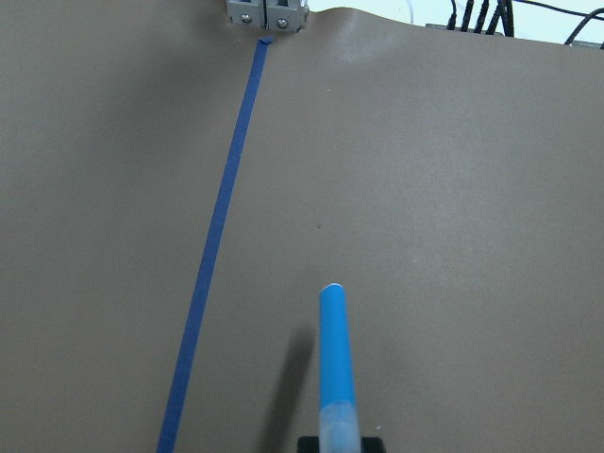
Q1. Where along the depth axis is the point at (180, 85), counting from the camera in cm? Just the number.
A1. 37.0

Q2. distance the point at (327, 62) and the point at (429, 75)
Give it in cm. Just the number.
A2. 9.0

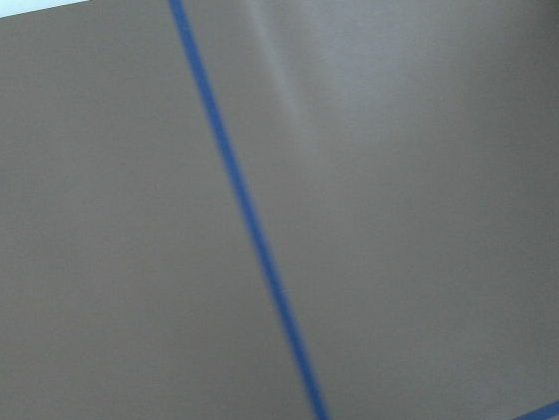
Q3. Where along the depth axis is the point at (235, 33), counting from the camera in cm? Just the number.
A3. 35.6

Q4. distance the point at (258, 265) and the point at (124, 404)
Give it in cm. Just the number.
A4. 13.0

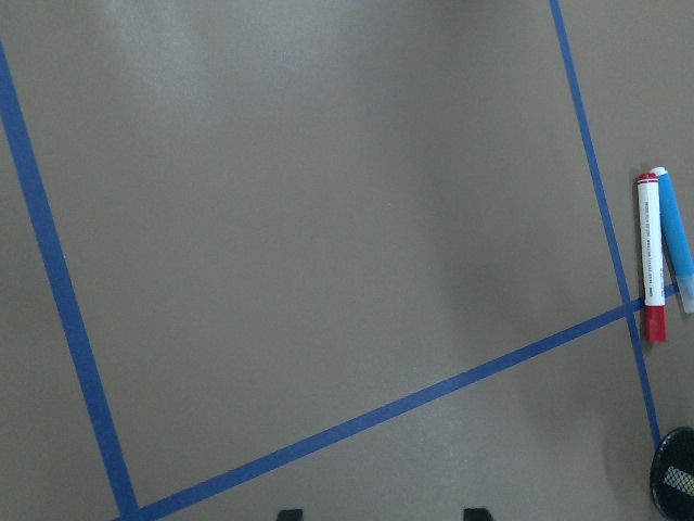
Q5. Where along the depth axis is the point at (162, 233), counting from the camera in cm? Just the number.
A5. 28.8

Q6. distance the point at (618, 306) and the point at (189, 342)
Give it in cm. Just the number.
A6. 34.5

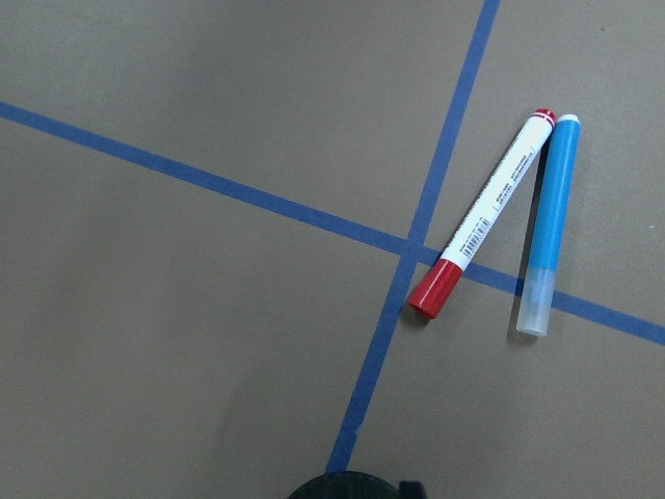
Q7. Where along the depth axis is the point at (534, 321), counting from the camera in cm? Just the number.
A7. 25.2

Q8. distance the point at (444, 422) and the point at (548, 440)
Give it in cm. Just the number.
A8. 5.3

